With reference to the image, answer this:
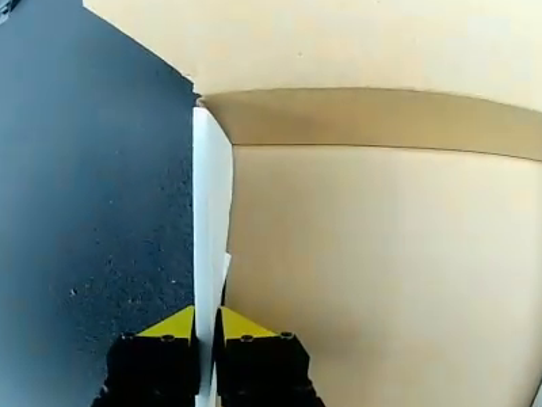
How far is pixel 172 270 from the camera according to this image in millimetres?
115

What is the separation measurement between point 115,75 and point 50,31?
12.8 cm

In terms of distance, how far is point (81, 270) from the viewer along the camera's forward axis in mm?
123

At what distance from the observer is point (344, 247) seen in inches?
4.10

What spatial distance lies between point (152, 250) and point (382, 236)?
0.097 m

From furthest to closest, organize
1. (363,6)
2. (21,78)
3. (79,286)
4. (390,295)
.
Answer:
(21,78)
(79,286)
(390,295)
(363,6)

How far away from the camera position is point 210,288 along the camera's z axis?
91 mm

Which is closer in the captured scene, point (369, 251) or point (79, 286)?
point (369, 251)

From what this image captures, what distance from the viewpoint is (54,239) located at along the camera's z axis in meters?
0.129

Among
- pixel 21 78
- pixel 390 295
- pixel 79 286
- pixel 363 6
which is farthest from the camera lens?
pixel 21 78

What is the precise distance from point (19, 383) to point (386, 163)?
0.922ft

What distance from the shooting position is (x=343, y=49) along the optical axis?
2.53 inches

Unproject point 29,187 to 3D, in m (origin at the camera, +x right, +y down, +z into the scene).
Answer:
(-0.157, -0.011, 0.139)

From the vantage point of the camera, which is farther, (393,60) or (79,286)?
(79,286)

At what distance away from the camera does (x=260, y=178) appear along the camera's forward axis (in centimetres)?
11.2

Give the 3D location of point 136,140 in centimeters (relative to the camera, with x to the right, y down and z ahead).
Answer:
(-6.5, -3.2, 12.7)

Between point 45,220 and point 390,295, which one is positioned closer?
point 390,295

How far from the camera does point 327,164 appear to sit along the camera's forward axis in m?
0.108

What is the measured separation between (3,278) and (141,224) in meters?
0.142

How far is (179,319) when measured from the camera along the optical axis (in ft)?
0.282

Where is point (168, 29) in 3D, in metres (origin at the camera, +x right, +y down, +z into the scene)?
(-0.026, -0.050, 0.066)

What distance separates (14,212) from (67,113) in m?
0.082
